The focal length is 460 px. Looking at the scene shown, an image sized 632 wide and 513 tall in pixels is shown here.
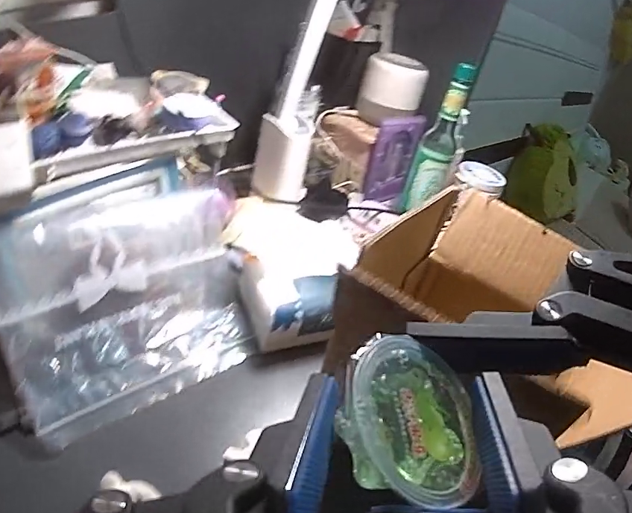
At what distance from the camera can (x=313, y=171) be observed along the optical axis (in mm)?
642

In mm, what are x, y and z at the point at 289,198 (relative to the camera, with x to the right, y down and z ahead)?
(-33, -69, 545)

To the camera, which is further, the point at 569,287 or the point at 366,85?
the point at 366,85

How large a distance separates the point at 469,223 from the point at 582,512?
32.9 centimetres

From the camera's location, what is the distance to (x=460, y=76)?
19.46 inches

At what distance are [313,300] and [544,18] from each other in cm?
107.2

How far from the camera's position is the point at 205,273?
16.13 inches

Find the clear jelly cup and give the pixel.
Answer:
[411,422]

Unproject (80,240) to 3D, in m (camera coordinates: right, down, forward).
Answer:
(-0.189, -0.013, 0.331)

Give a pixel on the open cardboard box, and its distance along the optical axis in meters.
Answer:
[481,269], 0.360 meters

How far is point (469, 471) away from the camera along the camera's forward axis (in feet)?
0.350

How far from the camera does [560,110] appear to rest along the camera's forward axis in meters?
1.309

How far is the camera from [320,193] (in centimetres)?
57.2

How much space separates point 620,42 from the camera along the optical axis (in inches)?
70.25

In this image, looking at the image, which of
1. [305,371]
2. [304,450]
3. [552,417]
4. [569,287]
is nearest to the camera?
[304,450]

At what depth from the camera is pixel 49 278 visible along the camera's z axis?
0.310 meters

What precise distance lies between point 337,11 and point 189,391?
53.6 centimetres

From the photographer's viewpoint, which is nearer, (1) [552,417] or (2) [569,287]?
(2) [569,287]

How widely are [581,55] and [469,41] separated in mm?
1073
